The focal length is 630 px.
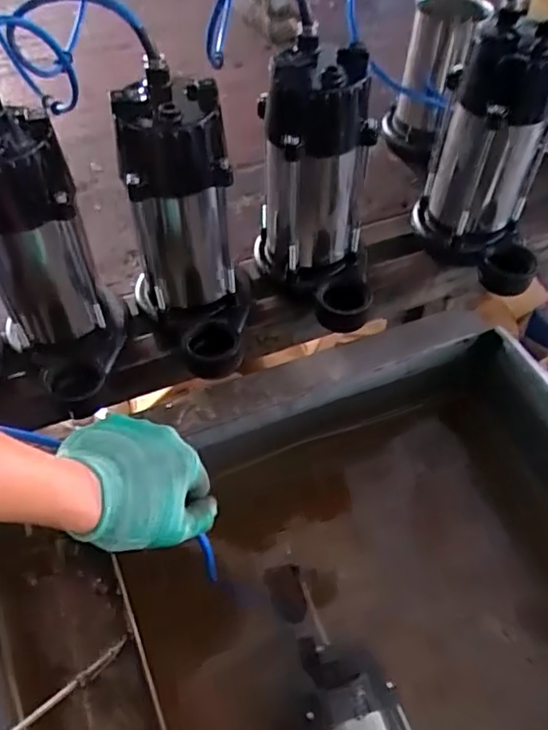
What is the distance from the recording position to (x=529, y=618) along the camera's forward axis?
580mm

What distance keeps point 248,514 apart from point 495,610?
0.276 m

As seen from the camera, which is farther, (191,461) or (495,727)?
(495,727)

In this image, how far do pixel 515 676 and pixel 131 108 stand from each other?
58.1 cm

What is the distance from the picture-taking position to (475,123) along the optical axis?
0.613m

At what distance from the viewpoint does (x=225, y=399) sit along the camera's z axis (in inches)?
23.32

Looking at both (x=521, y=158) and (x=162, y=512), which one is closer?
(x=162, y=512)

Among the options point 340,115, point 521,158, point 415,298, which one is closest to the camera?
point 340,115

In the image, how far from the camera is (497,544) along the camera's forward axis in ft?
2.007

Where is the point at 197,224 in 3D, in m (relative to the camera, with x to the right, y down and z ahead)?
(-0.066, -0.123, 0.554)

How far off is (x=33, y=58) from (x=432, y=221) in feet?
1.468

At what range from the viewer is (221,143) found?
497 millimetres

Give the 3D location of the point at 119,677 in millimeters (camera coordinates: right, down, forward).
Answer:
(-110, 222, 441)

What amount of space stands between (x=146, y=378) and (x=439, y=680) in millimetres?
394

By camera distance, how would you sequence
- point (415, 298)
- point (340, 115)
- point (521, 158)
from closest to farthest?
point (340, 115), point (521, 158), point (415, 298)

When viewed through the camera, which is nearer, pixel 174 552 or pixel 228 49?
pixel 174 552

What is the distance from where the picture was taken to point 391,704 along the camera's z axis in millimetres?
546

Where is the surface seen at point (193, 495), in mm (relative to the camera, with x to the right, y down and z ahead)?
(-64, 104, 500)

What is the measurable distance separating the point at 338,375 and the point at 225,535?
0.806ft

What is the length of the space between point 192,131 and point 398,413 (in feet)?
1.194

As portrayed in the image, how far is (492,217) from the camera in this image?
0.695m

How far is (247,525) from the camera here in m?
0.723

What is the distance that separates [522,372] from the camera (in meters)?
0.629
